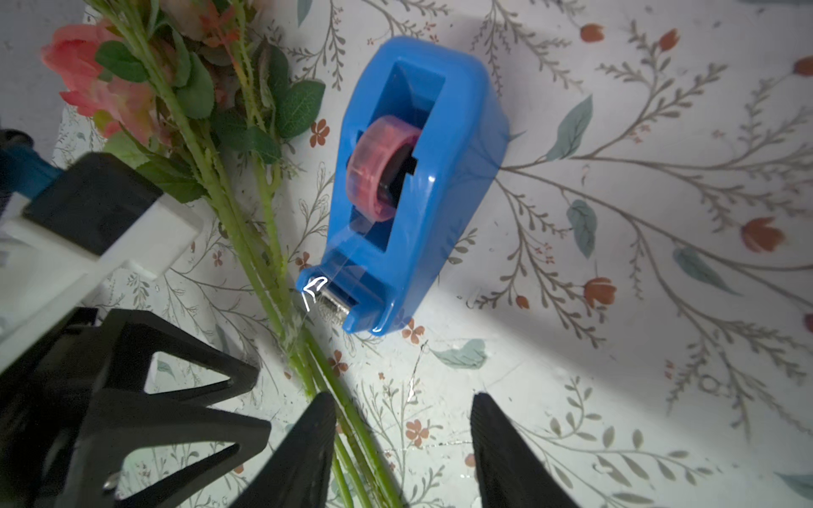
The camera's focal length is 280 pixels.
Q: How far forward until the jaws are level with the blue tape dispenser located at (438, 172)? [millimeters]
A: 39
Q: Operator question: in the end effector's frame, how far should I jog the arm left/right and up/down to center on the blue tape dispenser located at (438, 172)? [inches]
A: right by 0.5 / up by 2.6
